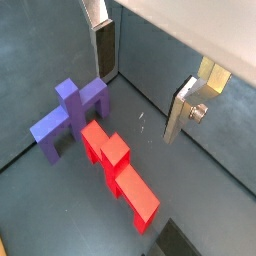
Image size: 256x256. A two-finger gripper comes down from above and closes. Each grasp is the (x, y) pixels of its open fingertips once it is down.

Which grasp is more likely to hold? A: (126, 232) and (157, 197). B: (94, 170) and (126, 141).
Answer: B

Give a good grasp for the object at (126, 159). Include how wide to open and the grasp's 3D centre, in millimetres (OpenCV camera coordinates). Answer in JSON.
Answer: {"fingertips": [[97, 181], [129, 141]], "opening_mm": 71, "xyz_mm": [-16, 37, 245]}

